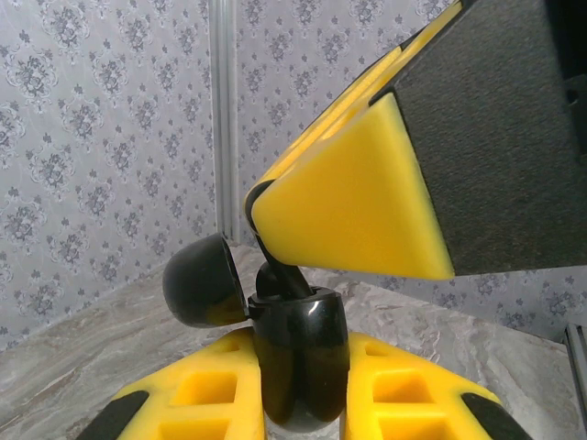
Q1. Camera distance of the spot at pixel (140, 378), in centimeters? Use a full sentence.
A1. The estimated depth of the spot at pixel (140, 378) from the camera is 46.8cm.

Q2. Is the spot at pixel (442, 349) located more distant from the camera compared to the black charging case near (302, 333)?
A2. Yes

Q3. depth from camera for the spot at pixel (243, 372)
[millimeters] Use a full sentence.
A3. The distance from the camera to the spot at pixel (243, 372) is 69mm.

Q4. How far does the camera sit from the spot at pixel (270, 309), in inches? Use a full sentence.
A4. The spot at pixel (270, 309) sits 2.8in from the camera.

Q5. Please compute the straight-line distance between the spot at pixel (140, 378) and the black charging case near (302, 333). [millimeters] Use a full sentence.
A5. The black charging case near (302, 333) lies at a distance from the spot at pixel (140, 378) of about 486mm.

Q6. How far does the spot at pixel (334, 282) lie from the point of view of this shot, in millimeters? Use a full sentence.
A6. Relative to the camera, the spot at pixel (334, 282) sits at a depth of 704mm.

